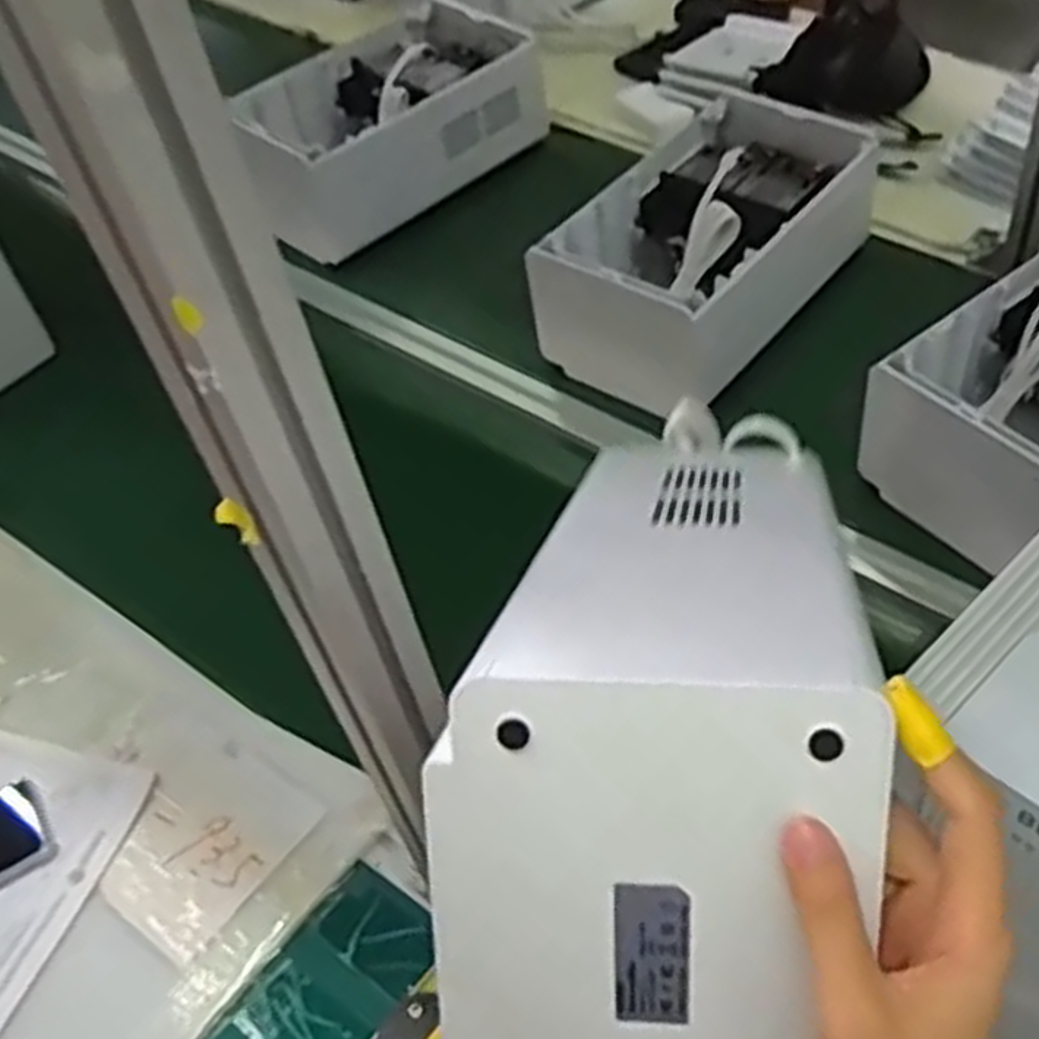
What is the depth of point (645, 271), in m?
1.079
